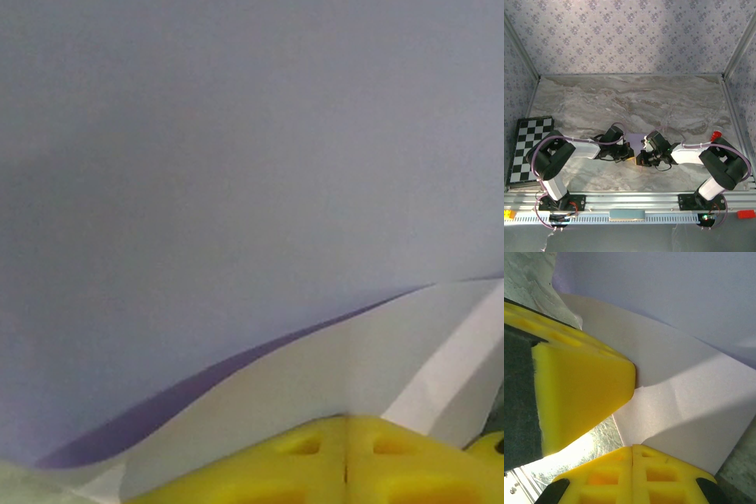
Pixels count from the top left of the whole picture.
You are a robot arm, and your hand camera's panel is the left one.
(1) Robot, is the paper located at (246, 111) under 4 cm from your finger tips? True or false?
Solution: False.
